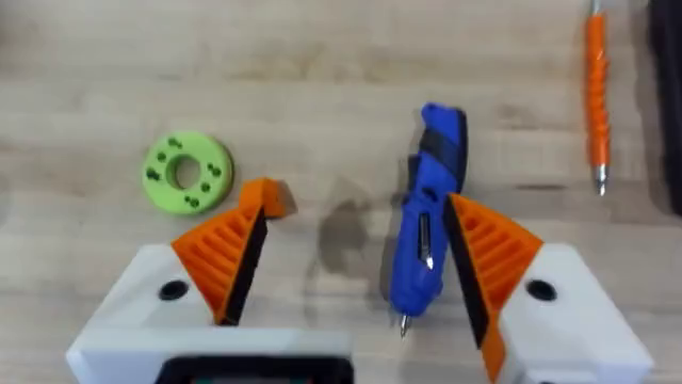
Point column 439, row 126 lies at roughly 37 centimeters from the camera.
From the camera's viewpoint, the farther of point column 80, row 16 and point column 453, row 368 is point column 80, row 16.
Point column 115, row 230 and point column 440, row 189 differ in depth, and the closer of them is point column 440, row 189.
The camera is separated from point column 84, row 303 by 41 centimeters.
